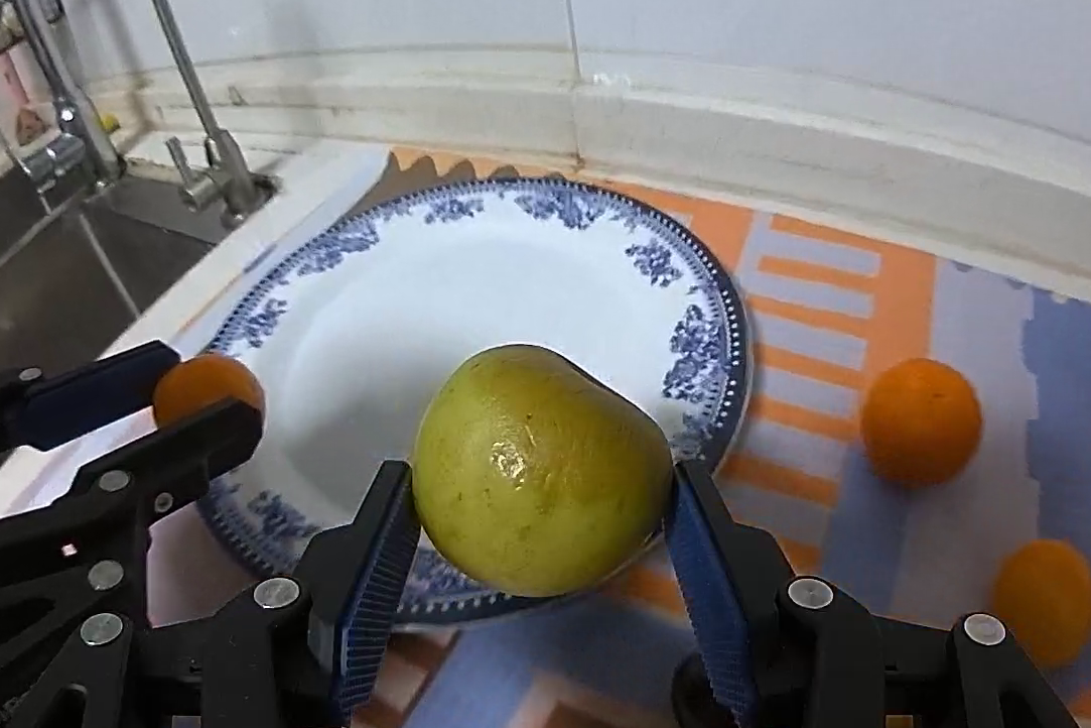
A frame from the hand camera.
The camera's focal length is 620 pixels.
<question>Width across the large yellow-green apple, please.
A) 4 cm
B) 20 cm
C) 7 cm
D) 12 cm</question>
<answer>A</answer>
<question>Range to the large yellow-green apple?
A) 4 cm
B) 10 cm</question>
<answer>B</answer>
